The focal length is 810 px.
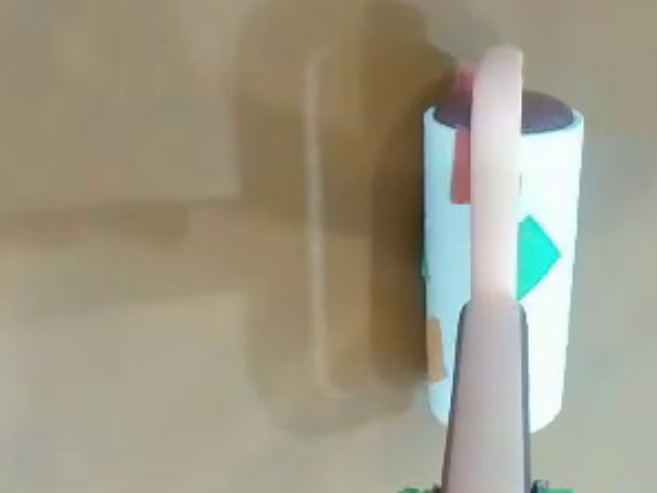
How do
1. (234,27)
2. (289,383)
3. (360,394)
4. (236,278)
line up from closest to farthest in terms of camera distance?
(234,27) → (236,278) → (289,383) → (360,394)

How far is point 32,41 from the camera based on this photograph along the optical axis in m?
0.156

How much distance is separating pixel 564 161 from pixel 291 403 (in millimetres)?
107

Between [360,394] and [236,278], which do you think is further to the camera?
[360,394]

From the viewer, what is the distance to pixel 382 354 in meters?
0.260

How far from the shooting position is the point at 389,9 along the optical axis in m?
0.214

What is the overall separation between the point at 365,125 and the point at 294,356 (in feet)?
0.228

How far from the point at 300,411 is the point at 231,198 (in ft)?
0.248

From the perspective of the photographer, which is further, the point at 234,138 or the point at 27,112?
the point at 234,138

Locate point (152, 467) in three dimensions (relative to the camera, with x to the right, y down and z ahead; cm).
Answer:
(-5.0, 5.9, 21.3)

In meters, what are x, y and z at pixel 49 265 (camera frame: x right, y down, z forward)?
(-0.063, 0.003, 0.176)

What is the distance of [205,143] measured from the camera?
0.192 m

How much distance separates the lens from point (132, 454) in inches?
8.14

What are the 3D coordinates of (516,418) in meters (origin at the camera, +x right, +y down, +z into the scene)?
(0.034, 0.031, 0.142)

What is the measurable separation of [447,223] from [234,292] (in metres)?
0.061

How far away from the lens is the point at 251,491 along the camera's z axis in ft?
0.787

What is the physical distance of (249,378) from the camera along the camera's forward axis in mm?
226

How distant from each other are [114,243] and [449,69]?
0.113 meters

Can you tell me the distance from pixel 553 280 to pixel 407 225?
5.1 centimetres

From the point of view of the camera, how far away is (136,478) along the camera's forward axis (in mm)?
210

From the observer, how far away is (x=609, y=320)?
0.357 m

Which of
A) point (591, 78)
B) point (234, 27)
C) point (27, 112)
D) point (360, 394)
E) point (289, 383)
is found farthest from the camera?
point (591, 78)

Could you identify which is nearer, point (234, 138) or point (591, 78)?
point (234, 138)
